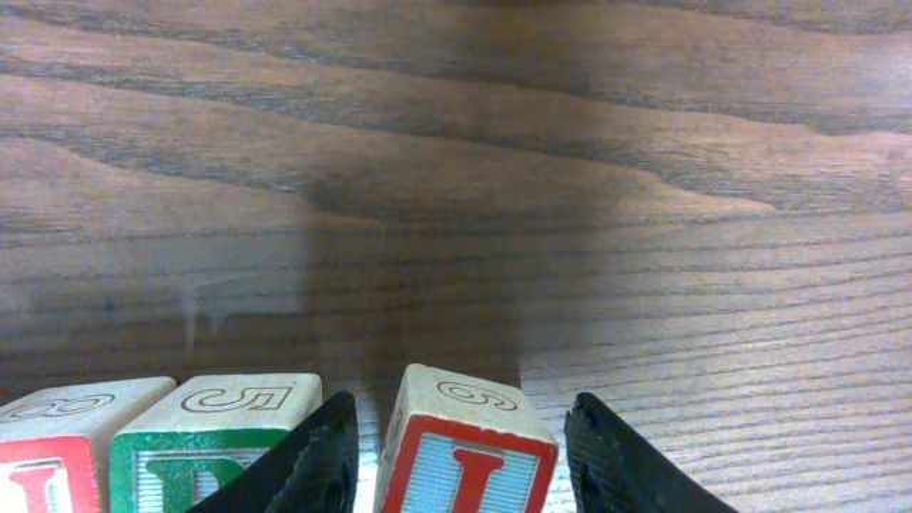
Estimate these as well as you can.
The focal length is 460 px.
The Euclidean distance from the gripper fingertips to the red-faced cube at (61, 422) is 2.8 inches.
